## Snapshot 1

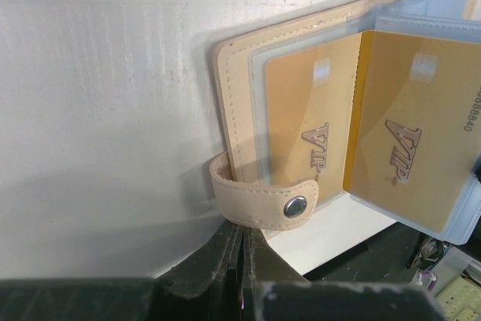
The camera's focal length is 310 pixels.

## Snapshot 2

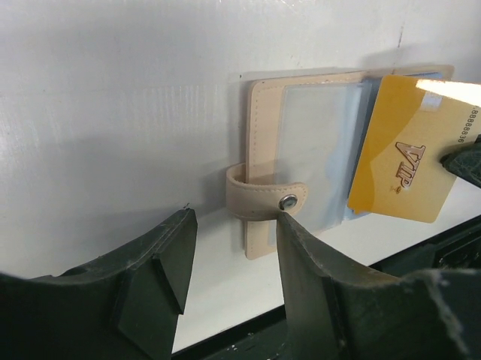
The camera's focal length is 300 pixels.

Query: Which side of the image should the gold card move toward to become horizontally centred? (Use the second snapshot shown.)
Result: left
